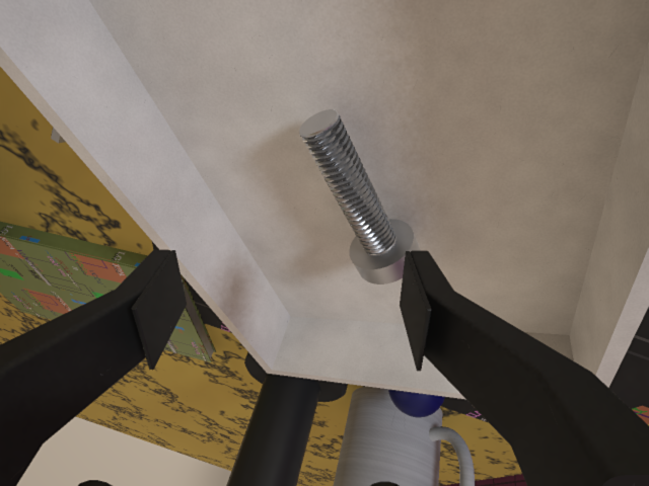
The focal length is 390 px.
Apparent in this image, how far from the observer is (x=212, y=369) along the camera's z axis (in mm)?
424

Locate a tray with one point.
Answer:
[433,131]

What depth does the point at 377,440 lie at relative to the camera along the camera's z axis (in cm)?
31.3

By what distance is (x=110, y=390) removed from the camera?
2.079ft

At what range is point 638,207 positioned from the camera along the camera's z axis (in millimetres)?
117

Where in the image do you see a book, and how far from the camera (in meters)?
(78, 278), 0.305 meters

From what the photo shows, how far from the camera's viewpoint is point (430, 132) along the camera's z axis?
0.145 meters

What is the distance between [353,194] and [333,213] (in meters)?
0.042

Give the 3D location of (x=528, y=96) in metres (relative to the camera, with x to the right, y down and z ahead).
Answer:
(0.066, -0.048, 0.127)

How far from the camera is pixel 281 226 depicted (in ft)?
0.683

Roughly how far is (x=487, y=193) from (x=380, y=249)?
1.92 inches

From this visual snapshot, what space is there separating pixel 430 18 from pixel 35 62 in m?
0.123

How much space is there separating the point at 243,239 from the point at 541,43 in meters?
0.166

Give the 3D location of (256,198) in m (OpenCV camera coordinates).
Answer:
(-0.034, -0.022, 0.197)

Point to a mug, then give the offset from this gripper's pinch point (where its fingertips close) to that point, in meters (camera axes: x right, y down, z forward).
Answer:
(394, 444), offset (0.065, 0.149, 0.192)

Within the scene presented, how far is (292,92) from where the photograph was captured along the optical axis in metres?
0.147

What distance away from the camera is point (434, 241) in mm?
188

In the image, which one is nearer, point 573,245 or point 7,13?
point 7,13

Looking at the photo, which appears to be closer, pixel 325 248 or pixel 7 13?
pixel 7 13

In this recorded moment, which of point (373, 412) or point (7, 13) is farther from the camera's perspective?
point (373, 412)

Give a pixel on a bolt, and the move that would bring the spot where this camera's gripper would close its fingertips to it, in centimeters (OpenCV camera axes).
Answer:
(358, 200), offset (2.3, -2.7, 3.5)
